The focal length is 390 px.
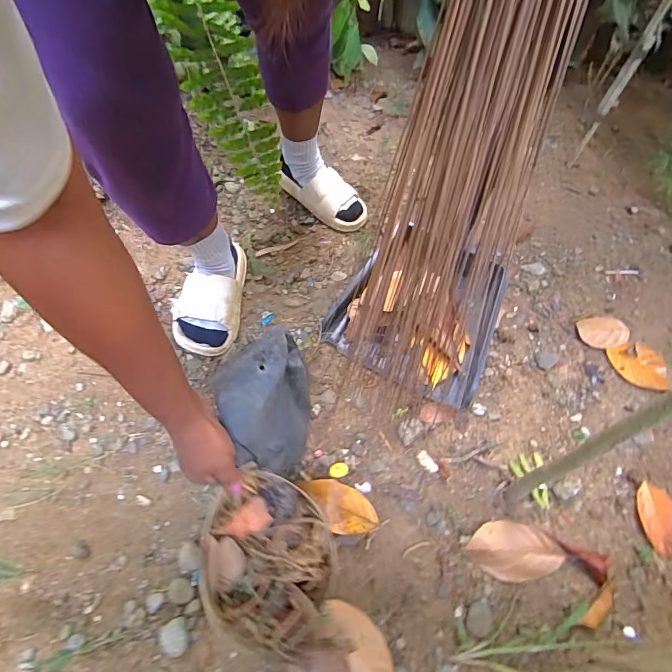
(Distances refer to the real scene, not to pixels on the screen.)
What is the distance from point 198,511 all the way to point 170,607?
0.112 m

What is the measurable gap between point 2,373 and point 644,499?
3.237 feet

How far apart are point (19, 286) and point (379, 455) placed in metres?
0.485

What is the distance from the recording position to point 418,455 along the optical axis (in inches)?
23.13

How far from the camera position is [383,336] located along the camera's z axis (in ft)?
2.261

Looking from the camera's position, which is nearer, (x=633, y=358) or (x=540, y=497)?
(x=540, y=497)

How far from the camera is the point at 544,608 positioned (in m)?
0.496

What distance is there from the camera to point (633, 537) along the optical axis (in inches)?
21.31

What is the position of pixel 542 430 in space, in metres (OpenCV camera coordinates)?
(0.325, 0.150, 0.608)

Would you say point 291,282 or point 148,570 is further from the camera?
point 291,282

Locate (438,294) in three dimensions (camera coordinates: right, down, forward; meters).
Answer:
(0.187, -0.074, 0.716)

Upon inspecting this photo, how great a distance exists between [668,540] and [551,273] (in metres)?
0.459

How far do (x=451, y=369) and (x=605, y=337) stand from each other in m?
0.278

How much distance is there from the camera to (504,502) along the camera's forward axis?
54.7 centimetres

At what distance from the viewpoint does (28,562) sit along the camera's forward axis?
47.8 cm

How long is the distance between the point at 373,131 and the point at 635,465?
0.956 meters

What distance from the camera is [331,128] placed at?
3.287 feet

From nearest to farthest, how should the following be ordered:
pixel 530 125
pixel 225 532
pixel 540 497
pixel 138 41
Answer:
pixel 138 41 < pixel 225 532 < pixel 540 497 < pixel 530 125

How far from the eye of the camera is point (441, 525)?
548 millimetres

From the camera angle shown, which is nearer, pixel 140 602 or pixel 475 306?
pixel 140 602

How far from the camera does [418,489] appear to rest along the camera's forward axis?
22.35 inches

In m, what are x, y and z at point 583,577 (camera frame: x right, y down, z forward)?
(0.335, 0.327, 0.515)

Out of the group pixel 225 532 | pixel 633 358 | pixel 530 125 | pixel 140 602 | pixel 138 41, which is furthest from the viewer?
pixel 530 125
